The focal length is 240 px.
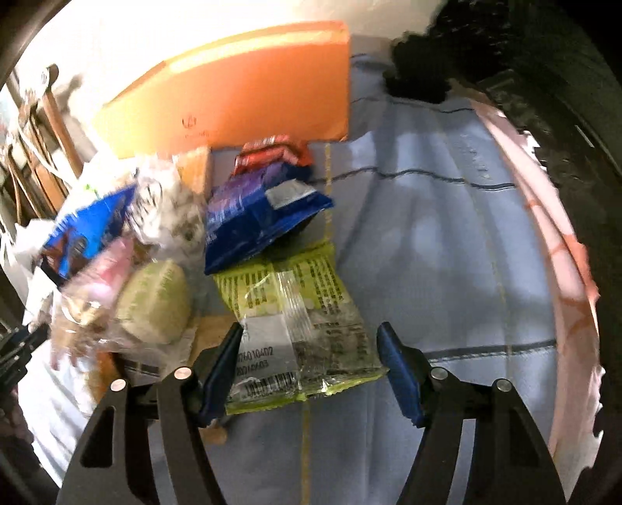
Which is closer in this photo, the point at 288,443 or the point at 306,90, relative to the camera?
the point at 288,443

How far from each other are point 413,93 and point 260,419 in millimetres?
431

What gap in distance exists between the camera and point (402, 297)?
159 millimetres

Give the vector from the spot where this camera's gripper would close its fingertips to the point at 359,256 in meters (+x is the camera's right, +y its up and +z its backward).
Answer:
(0.034, 0.043, -0.046)

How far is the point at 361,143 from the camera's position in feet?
0.748

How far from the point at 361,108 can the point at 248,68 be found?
0.164 m

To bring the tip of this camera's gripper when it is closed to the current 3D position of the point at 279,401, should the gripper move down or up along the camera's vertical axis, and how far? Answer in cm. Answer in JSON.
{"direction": "down", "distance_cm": 2.5}

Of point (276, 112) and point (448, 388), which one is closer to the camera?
point (448, 388)

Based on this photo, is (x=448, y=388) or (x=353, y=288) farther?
(x=353, y=288)

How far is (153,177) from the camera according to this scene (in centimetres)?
14.7

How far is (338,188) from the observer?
0.203 metres

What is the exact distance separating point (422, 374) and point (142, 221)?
0.201 meters

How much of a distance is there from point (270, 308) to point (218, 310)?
5.6 centimetres

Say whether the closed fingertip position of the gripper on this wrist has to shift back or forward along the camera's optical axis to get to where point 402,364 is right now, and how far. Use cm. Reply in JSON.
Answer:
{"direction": "back", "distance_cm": 4.7}

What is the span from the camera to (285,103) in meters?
0.191

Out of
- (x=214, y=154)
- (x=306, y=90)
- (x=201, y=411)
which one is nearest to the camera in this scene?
(x=201, y=411)

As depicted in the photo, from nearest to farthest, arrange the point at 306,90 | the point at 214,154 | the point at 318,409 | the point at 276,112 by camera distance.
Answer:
the point at 318,409 < the point at 306,90 < the point at 276,112 < the point at 214,154

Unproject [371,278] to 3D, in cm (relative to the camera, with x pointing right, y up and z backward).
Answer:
(4.2, -1.0, -16.7)

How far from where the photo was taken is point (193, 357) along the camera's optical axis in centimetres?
13.0

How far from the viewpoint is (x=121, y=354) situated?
15.2 centimetres

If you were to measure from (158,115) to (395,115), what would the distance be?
0.287 meters

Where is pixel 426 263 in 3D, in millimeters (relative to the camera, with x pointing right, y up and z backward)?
(86, 1, -168)

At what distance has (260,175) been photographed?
0.553 ft

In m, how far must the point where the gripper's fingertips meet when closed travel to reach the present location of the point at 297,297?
0.021

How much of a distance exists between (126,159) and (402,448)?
17.23 inches

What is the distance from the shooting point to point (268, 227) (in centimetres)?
14.7

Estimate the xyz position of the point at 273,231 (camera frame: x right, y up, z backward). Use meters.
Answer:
(-0.024, 0.020, -0.147)
